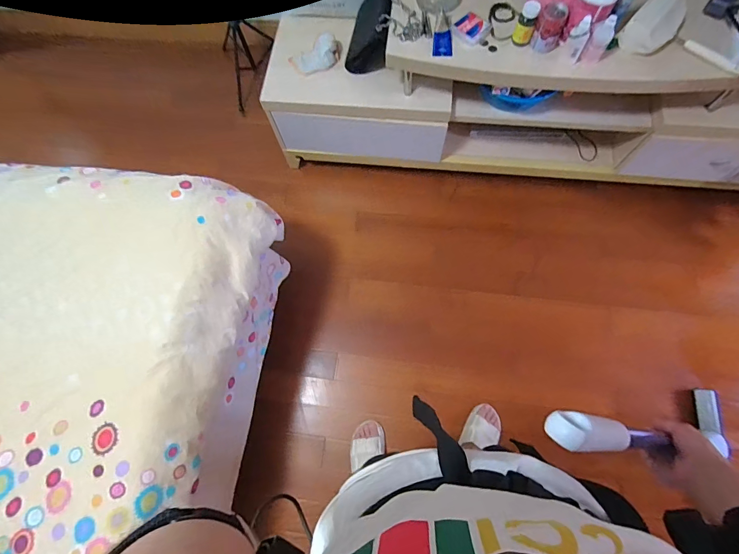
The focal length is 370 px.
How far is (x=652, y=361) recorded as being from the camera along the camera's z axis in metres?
1.19

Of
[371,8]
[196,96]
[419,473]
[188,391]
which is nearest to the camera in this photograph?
[419,473]

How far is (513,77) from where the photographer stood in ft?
3.36

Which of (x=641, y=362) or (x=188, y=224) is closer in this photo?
(x=188, y=224)

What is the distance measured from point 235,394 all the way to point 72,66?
2.24m

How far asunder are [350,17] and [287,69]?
0.917 ft

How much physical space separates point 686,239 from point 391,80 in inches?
47.99

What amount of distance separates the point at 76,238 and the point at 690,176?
184.6 centimetres

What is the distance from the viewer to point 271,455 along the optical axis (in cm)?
113.3

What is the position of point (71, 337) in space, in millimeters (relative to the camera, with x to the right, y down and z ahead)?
(-627, 128, 782)

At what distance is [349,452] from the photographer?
120.8 cm

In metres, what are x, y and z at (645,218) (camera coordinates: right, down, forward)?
(1.017, -0.214, 1.361)

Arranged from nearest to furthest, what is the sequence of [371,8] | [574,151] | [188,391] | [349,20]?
[188,391], [371,8], [349,20], [574,151]

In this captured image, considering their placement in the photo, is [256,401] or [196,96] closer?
[256,401]

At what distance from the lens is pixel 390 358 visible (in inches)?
51.81

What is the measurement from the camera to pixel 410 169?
1.43 meters

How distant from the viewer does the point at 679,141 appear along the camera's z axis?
1.19 meters

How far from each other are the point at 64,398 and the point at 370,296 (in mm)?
878

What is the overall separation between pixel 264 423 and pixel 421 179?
1.02 metres

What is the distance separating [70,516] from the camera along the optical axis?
2.290ft

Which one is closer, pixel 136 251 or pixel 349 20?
pixel 136 251

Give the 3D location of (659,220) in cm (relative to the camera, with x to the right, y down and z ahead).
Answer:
(106.6, -20.6, 135.7)

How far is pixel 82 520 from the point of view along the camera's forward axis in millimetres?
688
